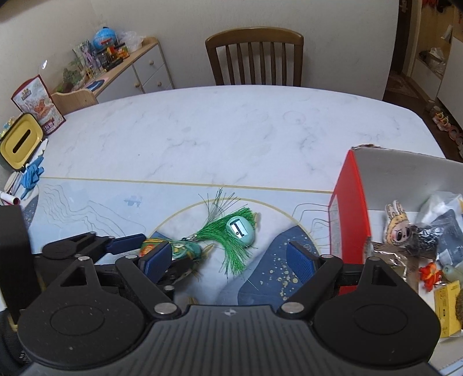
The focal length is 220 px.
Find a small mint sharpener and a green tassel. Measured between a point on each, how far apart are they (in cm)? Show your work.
Small mint sharpener: pixel (238, 226), depth ≈ 25.7 cm
Green tassel: pixel (214, 230), depth ≈ 27.4 cm
Difference across the image ≈ 3.1 cm
Depth difference = 27.4 - 25.7 = 1.7 cm
Straight-line distance = √(difference across the image² + depth difference²) = √(3.1² + 1.7²) = 3.5 cm
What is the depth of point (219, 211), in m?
0.296
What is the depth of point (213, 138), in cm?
38.5
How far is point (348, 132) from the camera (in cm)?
34.9
